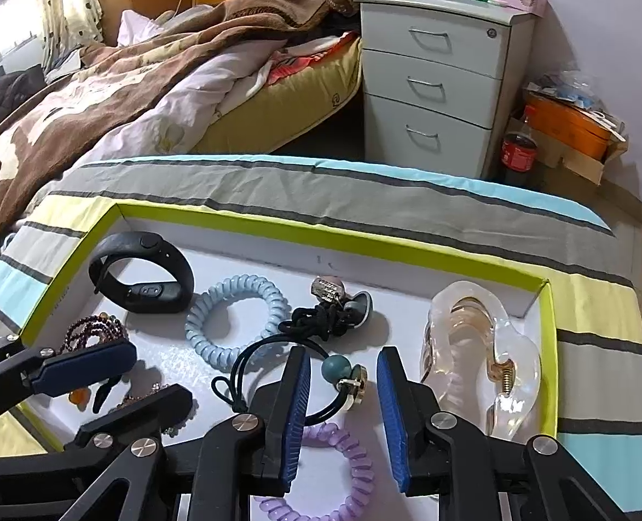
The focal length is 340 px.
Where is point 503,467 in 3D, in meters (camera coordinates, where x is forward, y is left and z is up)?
(0.060, -0.042, -0.049)

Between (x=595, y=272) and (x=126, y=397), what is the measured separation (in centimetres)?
29.7

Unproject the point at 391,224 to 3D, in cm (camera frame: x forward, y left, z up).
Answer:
(21.2, -4.5, 2.3)

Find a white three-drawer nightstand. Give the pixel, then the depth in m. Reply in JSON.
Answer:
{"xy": [439, 75], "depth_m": 0.705}

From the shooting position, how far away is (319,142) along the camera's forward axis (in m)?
1.10

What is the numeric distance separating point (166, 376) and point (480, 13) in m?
0.82

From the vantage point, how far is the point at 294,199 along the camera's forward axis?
0.24m

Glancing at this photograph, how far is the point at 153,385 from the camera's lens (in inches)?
6.02

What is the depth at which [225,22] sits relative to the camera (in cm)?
76.4

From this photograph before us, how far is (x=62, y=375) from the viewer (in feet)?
0.37

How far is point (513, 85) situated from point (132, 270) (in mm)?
986

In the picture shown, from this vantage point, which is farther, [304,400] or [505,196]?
[505,196]

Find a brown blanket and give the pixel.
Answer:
[69,98]

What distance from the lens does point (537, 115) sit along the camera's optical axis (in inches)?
30.32

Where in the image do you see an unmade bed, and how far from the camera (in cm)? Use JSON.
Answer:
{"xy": [134, 87], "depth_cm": 72.3}

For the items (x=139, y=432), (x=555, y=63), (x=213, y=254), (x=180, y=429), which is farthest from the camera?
(x=555, y=63)

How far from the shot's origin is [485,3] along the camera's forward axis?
2.064 ft

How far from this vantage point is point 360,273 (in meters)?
0.18

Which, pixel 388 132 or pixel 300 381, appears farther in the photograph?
pixel 388 132

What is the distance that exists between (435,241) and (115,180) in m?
0.31
